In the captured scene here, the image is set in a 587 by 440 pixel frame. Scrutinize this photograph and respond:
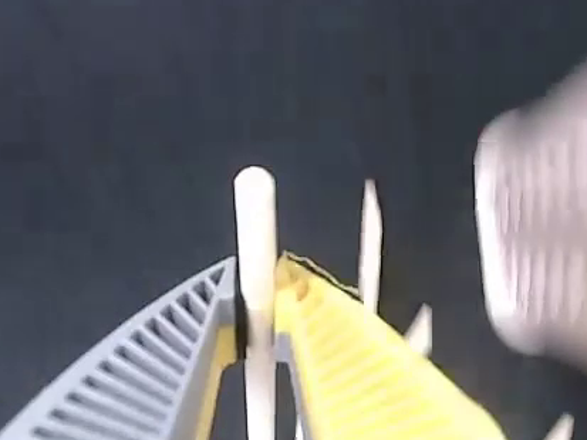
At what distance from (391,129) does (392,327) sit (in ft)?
0.275

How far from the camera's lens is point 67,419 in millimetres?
88

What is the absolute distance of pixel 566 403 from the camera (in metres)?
0.266

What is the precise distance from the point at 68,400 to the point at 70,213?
0.684ft

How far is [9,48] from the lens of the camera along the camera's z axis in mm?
294

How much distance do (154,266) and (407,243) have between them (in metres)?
0.109

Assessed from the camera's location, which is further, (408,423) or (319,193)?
(319,193)

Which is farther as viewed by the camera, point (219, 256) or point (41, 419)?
point (219, 256)

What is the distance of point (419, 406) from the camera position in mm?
93

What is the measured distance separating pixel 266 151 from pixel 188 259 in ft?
0.191

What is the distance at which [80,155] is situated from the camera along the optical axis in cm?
28.8

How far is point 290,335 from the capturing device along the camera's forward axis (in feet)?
0.383

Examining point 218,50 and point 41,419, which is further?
point 218,50

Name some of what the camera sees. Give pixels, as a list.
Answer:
- single chopstick [255,217]

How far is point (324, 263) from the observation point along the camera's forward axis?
10.90 inches

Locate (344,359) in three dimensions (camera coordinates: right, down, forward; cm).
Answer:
(0.8, 2.2, 10.5)

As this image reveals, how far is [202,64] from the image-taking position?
287 millimetres

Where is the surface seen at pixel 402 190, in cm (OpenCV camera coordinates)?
(4.7, -1.3, 27.7)
